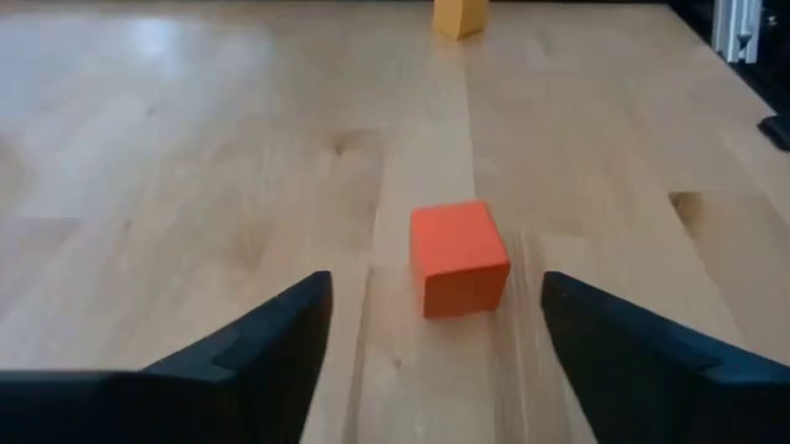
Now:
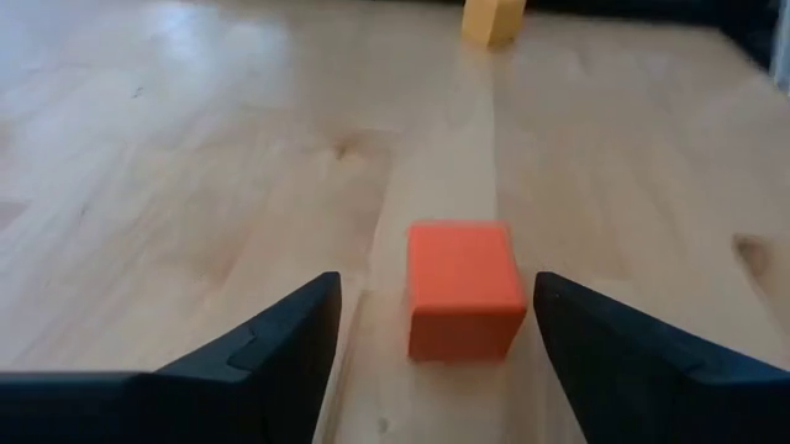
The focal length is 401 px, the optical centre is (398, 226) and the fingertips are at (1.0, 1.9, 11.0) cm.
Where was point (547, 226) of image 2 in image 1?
[518, 195]
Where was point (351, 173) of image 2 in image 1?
[350, 169]
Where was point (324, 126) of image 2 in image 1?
[319, 128]
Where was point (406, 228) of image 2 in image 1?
[407, 213]
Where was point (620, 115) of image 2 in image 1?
[580, 94]
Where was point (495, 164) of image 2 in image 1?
[472, 148]
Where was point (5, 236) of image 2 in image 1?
[66, 250]
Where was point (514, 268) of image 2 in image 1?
[496, 233]
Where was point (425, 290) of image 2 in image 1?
[426, 262]
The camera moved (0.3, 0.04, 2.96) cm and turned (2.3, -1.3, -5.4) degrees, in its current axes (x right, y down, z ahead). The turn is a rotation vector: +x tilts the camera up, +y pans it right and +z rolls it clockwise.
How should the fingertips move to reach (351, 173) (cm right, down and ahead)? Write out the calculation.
Match in image 1: (350, 169)
Lens distortion: small
Without the rotation = (350, 169) rotated by (-2.3, 1.3, 5.4) degrees = (364, 182)
Parallax in x = 364 - 351 = 13 px
Pixels from centre = 364 - 398 = -34 px
Depth = (focal length · move right - pixels from centre · move ahead) / parallax = (401 · 0.3 - (-34) · 2.96) / 13 = (120.3 - (-100.64)) / 13 = 220.94 / 13 = 17.0 cm
Right of the camera = (x - centre x) · depth / focal length = (351 - 398) · 17.0 / 401 = -2.0 cm
Down from the camera = (y - centre y) · depth / focal length = (173 - 226) · 17.0 / 401 = -2.2 cm
Offset = (right, down, depth) - fingertips = (-2.0, -2.2, 17.0) - (1.0, 1.9, 11.0) = (-3.0, -4.1, 6.0) cm
Between the fingers? no
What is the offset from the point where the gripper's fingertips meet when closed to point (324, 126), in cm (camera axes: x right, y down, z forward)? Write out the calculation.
Match in image 1: (319, 128)
Lens distortion: small
Without the rotation = (319, 128) rotated by (-2.3, 1.3, 5.4) degrees = (338, 139)
Parallax in x = 338 - 324 = 14 px
Pixels from centre = 338 - 398 = -60 px
Depth = (focal length · move right - pixels from centre · move ahead) / parallax = (401 · 0.3 - (-60) · 2.96) / 14 = (120.3 - (-177.6)) / 14 = 297.9 / 14 = 21.3 cm
Right of the camera = (x - centre x) · depth / focal length = (324 - 398) · 21.3 / 401 = -3.9 cm
Down from the camera = (y - centre y) · depth / focal length = (126 - 226) · 21.3 / 401 = -5.3 cm
Offset = (right, down, depth) - fingertips = (-3.9, -5.3, 21.3) - (1.0, 1.9, 11.0) = (-4.9, -7.2, 10.3) cm
Between the fingers? no
